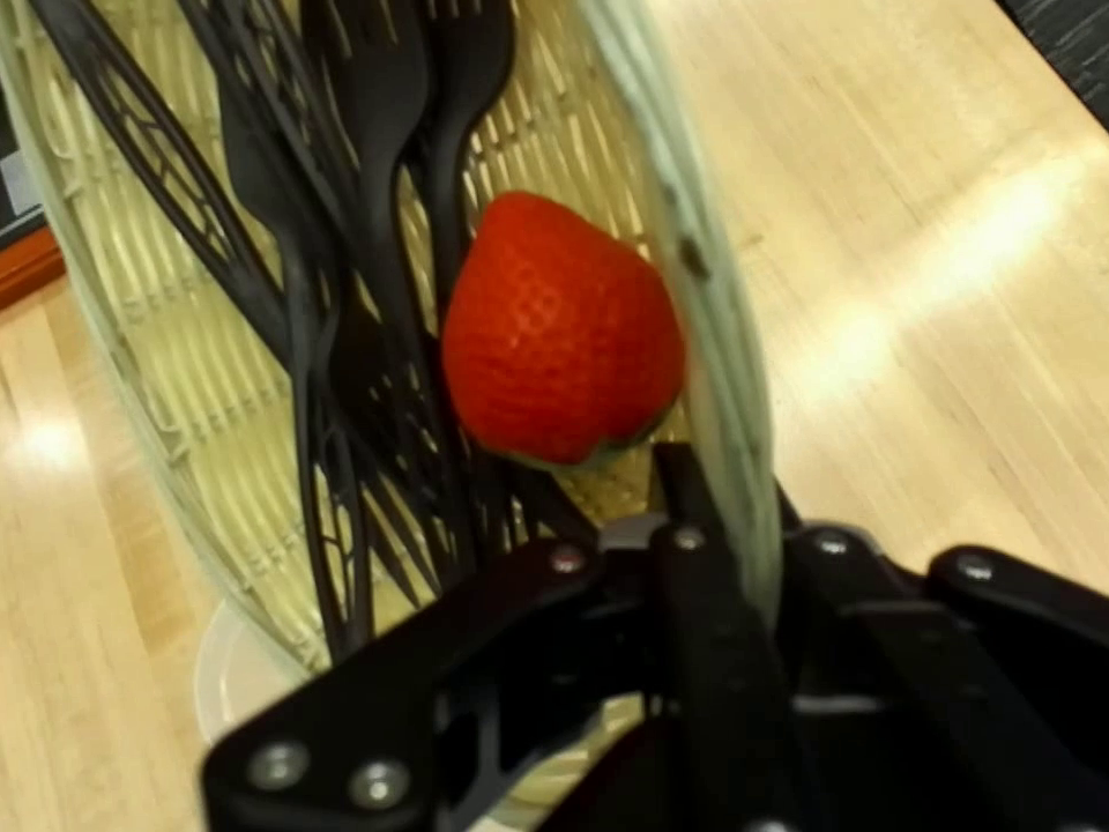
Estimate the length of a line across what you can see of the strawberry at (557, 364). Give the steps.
Real size ≈ 4.6 cm
Opposite edges: (521, 459), (608, 235)
Size in the image = √((608 − 521)² + (459 − 235)²) = 240 px
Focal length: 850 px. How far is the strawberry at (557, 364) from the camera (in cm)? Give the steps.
Distance = focal length × real size / size in the image = 850 × 4.6 / 240 = 16.3 cm
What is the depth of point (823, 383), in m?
0.376
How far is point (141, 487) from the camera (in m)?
0.424
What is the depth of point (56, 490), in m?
0.433
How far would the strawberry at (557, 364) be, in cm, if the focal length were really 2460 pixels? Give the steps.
Distance = focal length × real size / size in the image = 2460 × 4.6 / 240 = 47.1 cm
